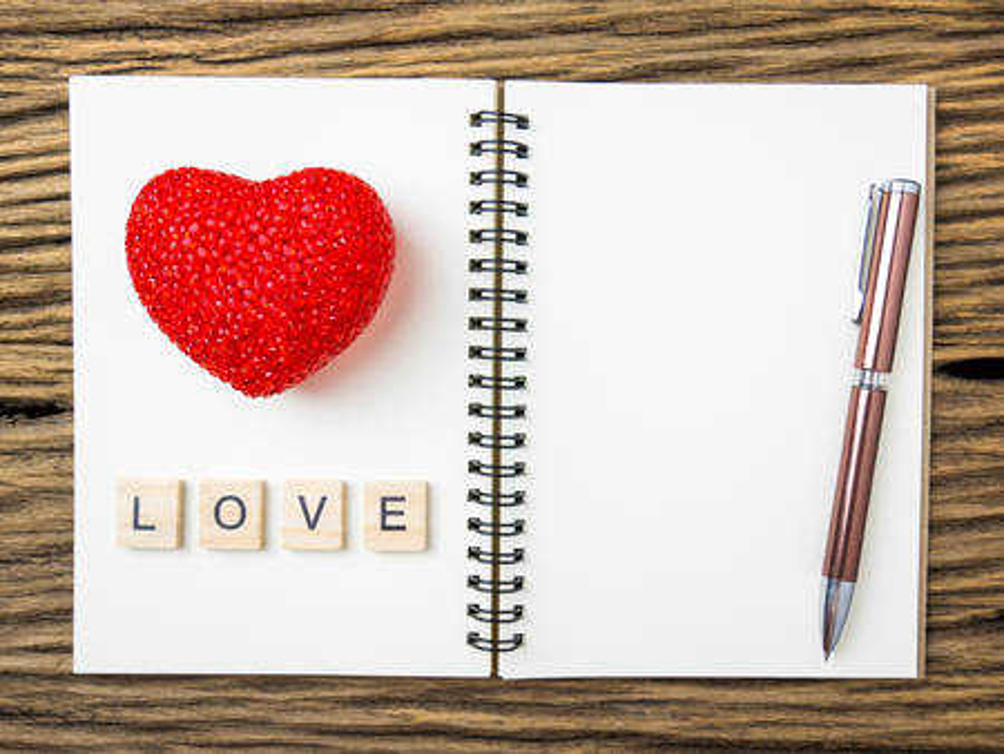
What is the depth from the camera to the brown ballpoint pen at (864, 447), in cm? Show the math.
Edges: (897, 177), (824, 659)
Actual size parallel to the image plane ≈ 14.1 cm
Apparent size = √((897 - 824)² + (659 - 177)²) = 487 px
Focal length ≈ 1220 px
Distance = focal length × actual size / apparent size = 1220 × 14.1 / 487 = 35.3 cm
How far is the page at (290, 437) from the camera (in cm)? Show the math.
Edges: (283, 78), (283, 671)
Actual size parallel to the image plane ≈ 17.5 cm
Apparent size = 671 - 78 = 593 px
Distance = focal length × actual size / apparent size = 1220 × 17.5 / 593 = 36.0 cm
